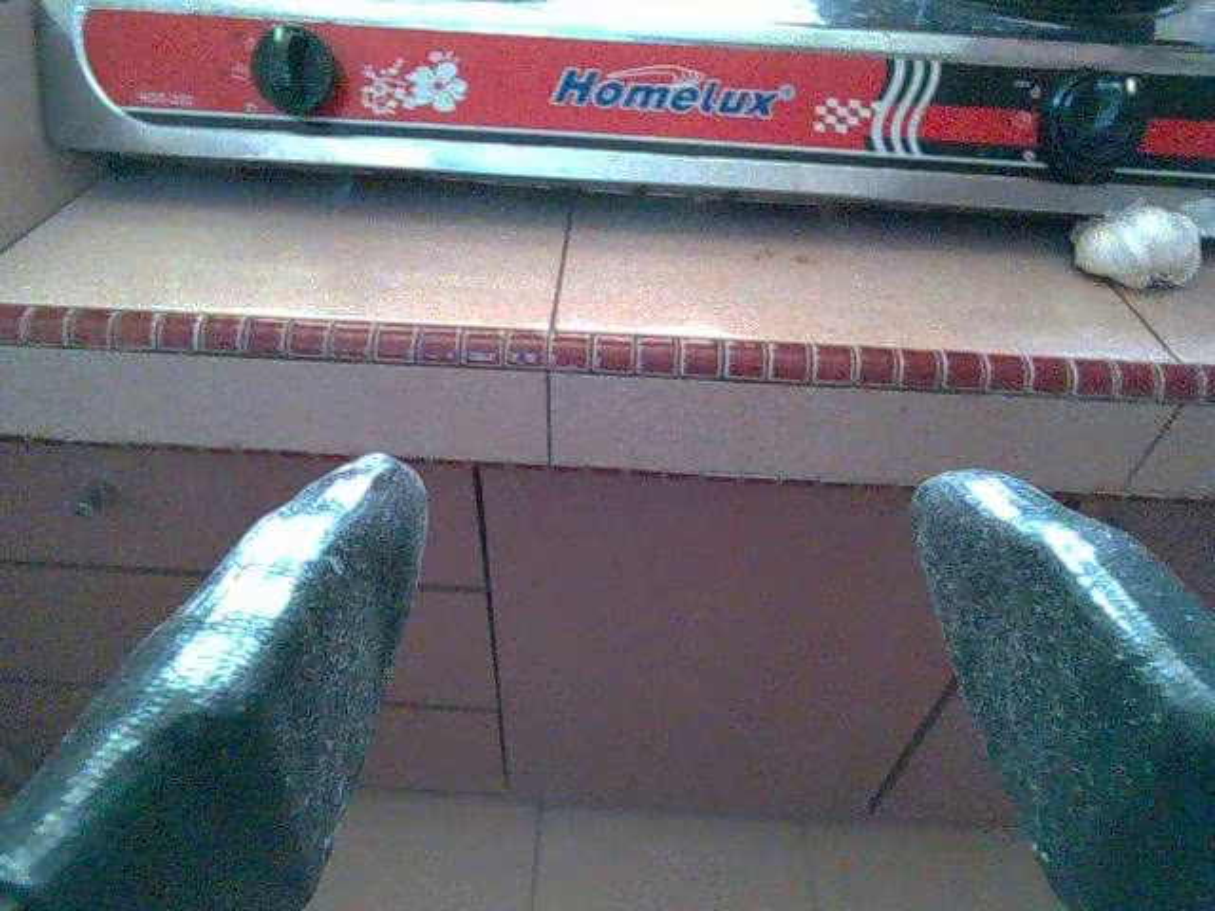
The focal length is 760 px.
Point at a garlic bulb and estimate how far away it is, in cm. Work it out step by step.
Location: (1136, 241)
Opposite edges: (1132, 207), (1140, 290)
Apparent size = sqrt((1140 - 1132)^2 + (290 - 207)^2) = 83 px
Physical size ≈ 4.1 cm
Distance from the camera = focal length * physical size / apparent size = 760 * 4.1 / 83 = 37.5 cm
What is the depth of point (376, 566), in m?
0.081
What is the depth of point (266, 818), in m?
0.062
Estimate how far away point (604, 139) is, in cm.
38.7
